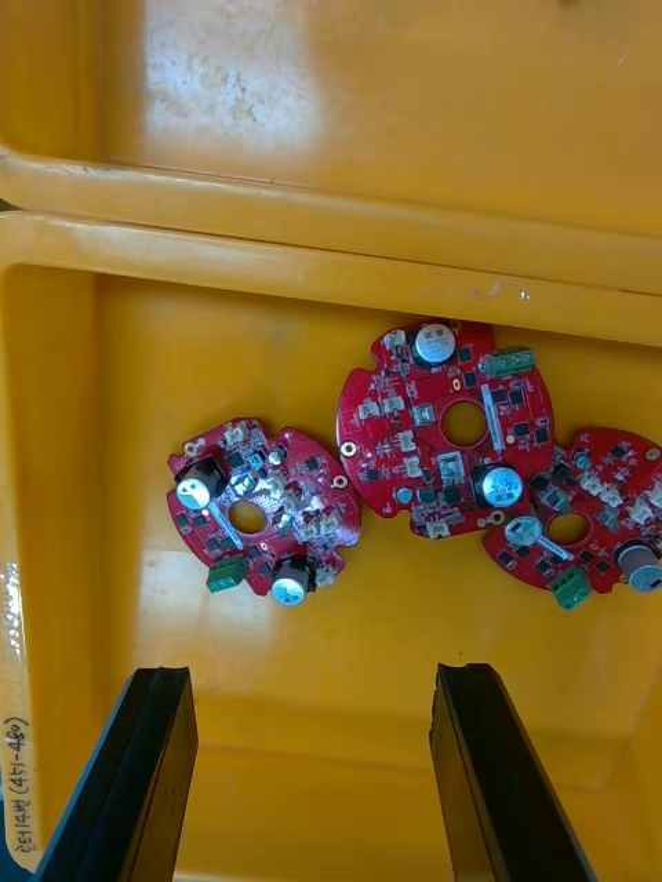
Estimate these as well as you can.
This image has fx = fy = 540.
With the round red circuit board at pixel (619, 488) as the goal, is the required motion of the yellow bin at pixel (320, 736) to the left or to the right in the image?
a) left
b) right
b) right
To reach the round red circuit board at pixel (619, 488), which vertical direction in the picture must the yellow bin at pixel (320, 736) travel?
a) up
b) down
a) up
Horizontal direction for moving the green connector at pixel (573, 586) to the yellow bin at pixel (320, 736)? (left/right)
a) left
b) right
a) left
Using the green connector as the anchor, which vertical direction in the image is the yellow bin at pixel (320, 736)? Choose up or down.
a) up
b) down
b) down
